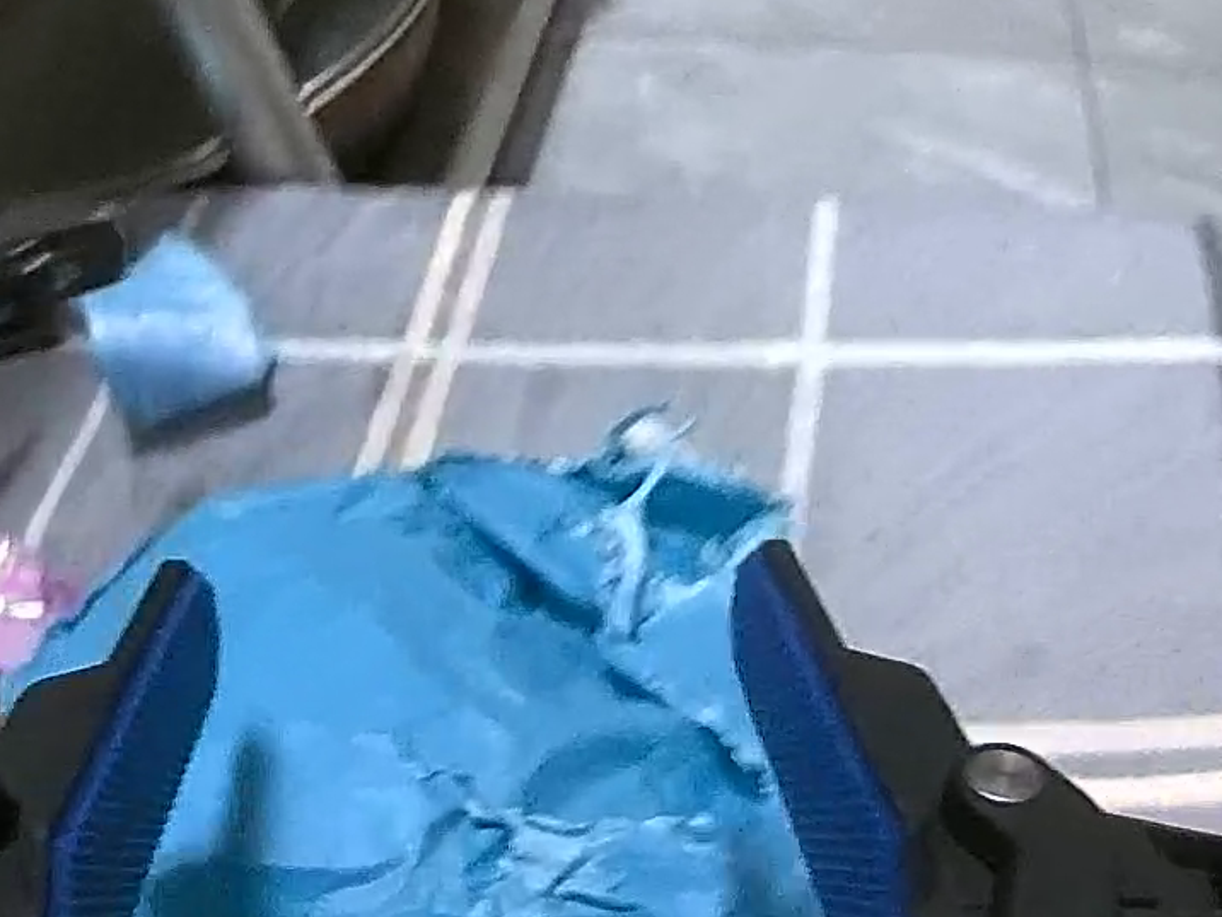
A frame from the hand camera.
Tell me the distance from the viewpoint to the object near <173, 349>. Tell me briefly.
I'd say 331 mm.
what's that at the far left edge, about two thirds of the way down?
It's a pink and white item cut off by the frame, too blurry to identify.
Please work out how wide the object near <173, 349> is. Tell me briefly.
Maybe 54 mm.
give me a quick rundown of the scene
Two black gripper jaws with ribbed dark blue pads sit either side of a wrinkled bright blue sheet. Under it is a grey surface with a white and cream line pattern, with a light blue piece on a dark part at the left and a bit of pink below that. Dark, rounded items are blurry at the top left, and a plain pale grey area is at the top right.
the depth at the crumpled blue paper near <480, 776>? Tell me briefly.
Estimated at 137 mm.
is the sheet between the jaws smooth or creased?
It's creased, with folds and wrinkles and a ragged, frayed-looking top edge.
